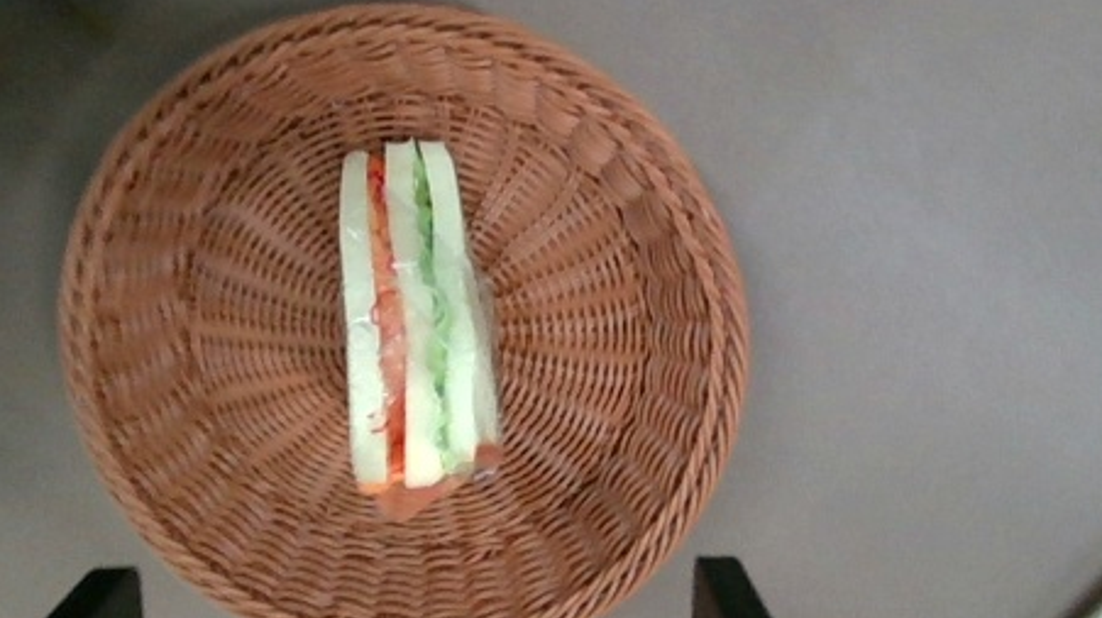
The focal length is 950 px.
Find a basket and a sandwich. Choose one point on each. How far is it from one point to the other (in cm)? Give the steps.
Basket: pixel (592, 467), depth ≈ 46.0 cm
Sandwich: pixel (414, 326), depth ≈ 35.9 cm
Gap in the image plane ≈ 10.4 cm
Depth gap = 46.0 - 35.9 = 10.1 cm
Total distance = √(gap in the image plane² + depth gap²) = √(10.4² + 10.1²) = 14.5 cm
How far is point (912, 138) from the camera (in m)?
0.432
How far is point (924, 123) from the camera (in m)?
0.430
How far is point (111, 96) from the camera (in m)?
0.438
